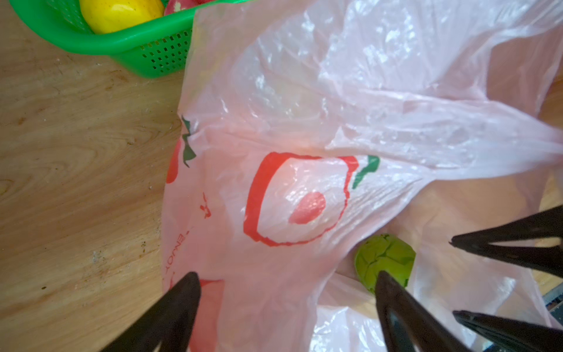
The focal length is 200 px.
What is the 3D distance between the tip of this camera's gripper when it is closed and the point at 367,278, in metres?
0.163

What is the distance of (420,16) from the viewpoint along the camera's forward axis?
7.3cm

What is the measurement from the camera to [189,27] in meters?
0.180

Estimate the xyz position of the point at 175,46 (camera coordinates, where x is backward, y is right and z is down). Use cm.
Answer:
(-21.2, -11.9, -12.4)

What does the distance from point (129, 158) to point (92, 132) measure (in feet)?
0.175

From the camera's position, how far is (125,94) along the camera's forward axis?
251mm

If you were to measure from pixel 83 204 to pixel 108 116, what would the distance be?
10.1 cm

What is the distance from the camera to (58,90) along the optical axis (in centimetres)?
24.1

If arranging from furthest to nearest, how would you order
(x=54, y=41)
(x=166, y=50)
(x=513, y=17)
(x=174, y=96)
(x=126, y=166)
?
(x=174, y=96) > (x=126, y=166) > (x=166, y=50) > (x=54, y=41) > (x=513, y=17)

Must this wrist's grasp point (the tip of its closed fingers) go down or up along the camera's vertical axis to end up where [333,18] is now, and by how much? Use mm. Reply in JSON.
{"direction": "up", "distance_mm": 103}

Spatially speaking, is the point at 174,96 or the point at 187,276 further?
the point at 174,96

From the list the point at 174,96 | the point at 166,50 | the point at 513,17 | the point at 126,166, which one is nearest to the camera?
the point at 513,17

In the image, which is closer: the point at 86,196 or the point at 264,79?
the point at 264,79

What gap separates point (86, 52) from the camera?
0.162 metres

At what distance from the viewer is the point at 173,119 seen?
0.253 metres

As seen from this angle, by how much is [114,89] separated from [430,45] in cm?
32.8

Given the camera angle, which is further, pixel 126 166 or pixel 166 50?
pixel 126 166

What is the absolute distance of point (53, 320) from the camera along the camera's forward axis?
202 mm

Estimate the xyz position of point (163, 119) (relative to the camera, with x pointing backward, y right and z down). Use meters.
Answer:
(-0.252, -0.157, -0.060)

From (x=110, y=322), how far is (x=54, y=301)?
0.060m

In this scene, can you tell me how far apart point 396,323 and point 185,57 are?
295 mm

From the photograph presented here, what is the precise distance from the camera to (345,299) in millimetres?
238

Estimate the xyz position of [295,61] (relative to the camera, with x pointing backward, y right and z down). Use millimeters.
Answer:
(-83, 4, -42)

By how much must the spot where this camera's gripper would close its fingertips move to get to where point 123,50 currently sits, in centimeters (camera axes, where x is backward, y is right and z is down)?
(-7.5, -13.9, -14.6)

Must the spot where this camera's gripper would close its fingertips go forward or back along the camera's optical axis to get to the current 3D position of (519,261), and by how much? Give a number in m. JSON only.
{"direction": "forward", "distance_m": 0.056}

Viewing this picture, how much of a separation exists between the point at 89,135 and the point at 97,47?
12.4 centimetres

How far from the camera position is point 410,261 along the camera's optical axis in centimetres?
19.9
